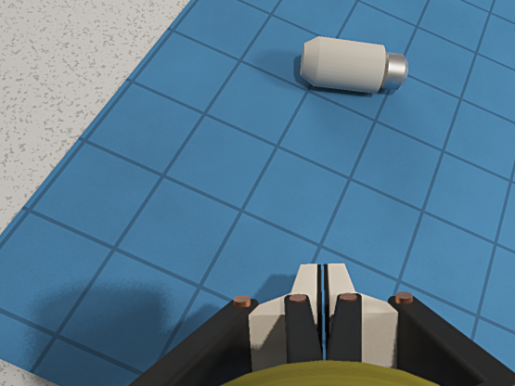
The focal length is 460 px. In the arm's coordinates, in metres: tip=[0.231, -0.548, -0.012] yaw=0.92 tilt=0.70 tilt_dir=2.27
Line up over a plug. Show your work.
Plug: at (352, 65)
Spot straight below the gripper: (306, 313)
Error right in the image ≈ 0.021 m
Error up in the image ≈ 0.119 m
Image right, in the arm's axes = (cos(yaw), sin(yaw)) = (cos(0.92), sin(0.92)) = (0.606, 0.796)
Image up, in the arm's axes = (-sin(yaw), cos(yaw)) = (-0.796, 0.606)
Move = error right · image right + error up · image up = 0.021 · (0.606, 0.796) + 0.119 · (-0.796, 0.606) = (-0.082, 0.089) m
Goal = tip + move = (0.231, -0.548) + (-0.082, 0.089) = (0.149, -0.459) m
Length of the move = √((-0.082)² + 0.089²) = 0.121 m
Lined up to begin with (within 0.02 m)? 0.121 ≥ 0.02, so no
